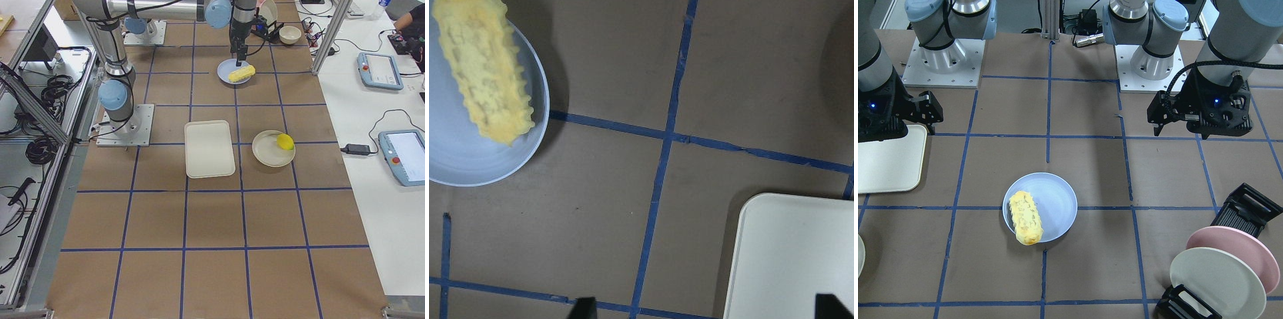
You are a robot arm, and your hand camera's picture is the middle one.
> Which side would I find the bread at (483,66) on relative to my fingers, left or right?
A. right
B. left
B. left
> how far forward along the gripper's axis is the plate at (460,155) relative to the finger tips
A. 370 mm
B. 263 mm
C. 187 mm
B. 263 mm
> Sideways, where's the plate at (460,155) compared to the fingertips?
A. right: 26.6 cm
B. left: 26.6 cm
B. left: 26.6 cm
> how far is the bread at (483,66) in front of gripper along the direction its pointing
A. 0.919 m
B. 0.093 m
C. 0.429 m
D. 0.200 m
D. 0.200 m
